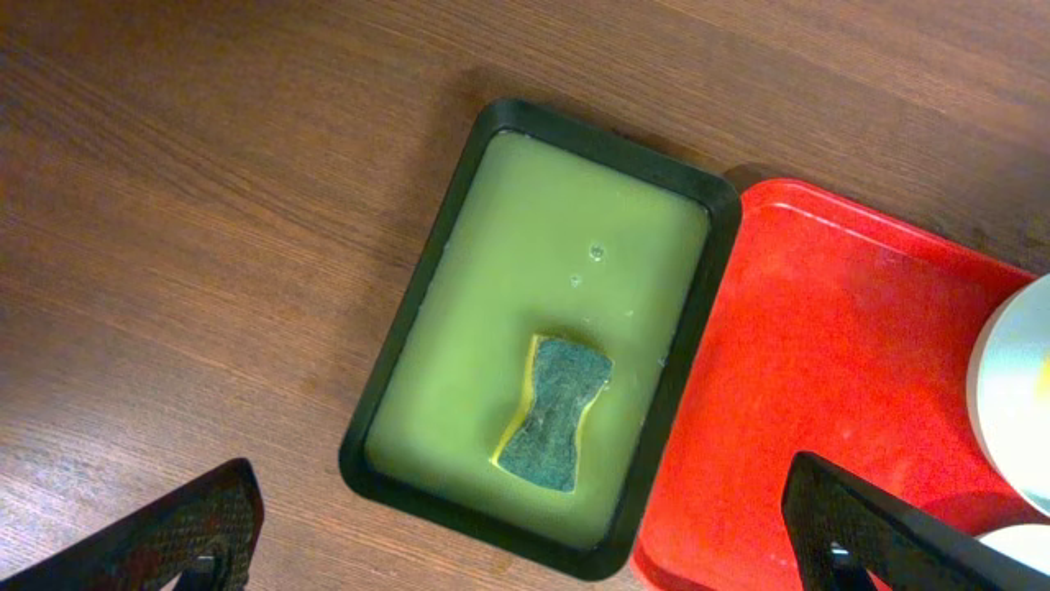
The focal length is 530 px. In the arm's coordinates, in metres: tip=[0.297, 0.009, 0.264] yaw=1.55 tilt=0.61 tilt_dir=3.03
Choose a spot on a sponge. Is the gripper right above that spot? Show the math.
Sponge: pixel (566, 368)
Going straight down, the gripper lands at: (499, 406)
Error right in the image ≈ 0.043 m
Error up in the image ≈ 0.026 m
Image right, in the arm's axes = (cos(yaw), sin(yaw)) = (cos(1.55), sin(1.55)) = (0.021, 1.000)
Image up, in the arm's axes = (-sin(yaw), cos(yaw)) = (-1.000, 0.021)
Move = error right × image right + error up × image up = 0.043 × (0.021, 1.000) + 0.026 × (-1.000, 0.021) = (-0.025, 0.044) m
New position = tip + move = (0.297, 0.009) + (-0.025, 0.044) = (0.272, 0.053) m
Length of the move = √((-0.025)² + 0.044²) = 0.051 m
Lined up (within 0.02 m)? 0.051 ≥ 0.02, so no
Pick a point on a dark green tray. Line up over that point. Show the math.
Dark green tray: pixel (509, 115)
Going straight down, the gripper lands at: (499, 406)
Error right in the image ≈ 0.003 m
Error up in the image ≈ 0.197 m
Image right, in the arm's axes = (cos(yaw), sin(yaw)) = (cos(1.55), sin(1.55)) = (0.021, 1.000)
Image up, in the arm's axes = (-sin(yaw), cos(yaw)) = (-1.000, 0.021)
Move = error right × image right + error up × image up = 0.003 × (0.021, 1.000) + 0.197 × (-1.000, 0.021) = (-0.197, 0.007) m
New position = tip + move = (0.297, 0.009) + (-0.197, 0.007) = (0.100, 0.016) m
Length of the move = √((-0.197)² + 0.007²) = 0.197 m
Lined up before the move (within 0.02 m)? 0.197 ≥ 0.02, so no
